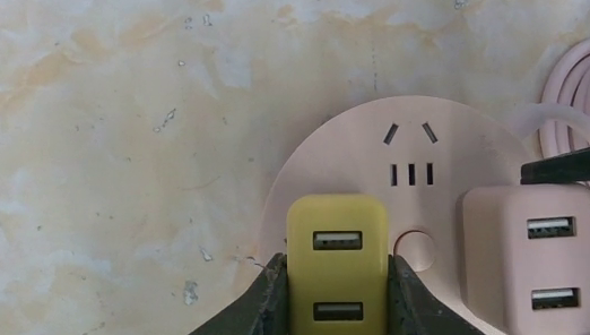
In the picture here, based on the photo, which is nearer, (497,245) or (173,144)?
(497,245)

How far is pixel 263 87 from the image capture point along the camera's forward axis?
19.5 cm

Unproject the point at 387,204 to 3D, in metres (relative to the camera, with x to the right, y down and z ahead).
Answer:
(0.031, 0.012, 0.162)

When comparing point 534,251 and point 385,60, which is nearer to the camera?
point 534,251

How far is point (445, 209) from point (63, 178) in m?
0.13

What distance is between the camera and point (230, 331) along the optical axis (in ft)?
0.29

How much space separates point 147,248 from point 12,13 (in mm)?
89

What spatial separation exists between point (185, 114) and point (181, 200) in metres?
0.03

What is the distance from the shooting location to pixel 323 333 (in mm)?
119

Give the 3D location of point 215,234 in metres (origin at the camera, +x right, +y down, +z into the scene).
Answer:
(-0.030, 0.026, 0.187)

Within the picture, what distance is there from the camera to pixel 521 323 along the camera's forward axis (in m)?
0.12

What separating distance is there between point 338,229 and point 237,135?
0.268 feet

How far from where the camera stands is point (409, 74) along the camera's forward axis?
0.21m

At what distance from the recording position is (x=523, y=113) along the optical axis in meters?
0.22

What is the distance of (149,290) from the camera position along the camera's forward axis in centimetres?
18.0

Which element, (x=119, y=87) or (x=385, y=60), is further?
(x=385, y=60)

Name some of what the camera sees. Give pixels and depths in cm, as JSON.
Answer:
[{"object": "round pink socket", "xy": [407, 153], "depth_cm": 16.4}, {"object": "yellow plug", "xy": [337, 272], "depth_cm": 12.0}, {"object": "pink plug", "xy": [531, 260], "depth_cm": 11.6}]

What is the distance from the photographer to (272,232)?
0.17 m
